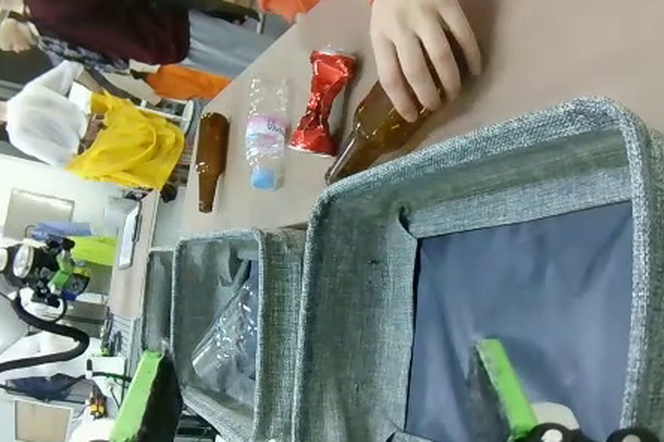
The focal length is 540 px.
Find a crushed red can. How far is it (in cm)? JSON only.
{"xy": [334, 67], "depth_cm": 58.8}
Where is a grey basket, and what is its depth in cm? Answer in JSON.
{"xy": [581, 154], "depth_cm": 27.6}
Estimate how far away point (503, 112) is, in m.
0.385
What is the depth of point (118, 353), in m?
2.458
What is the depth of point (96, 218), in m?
5.423
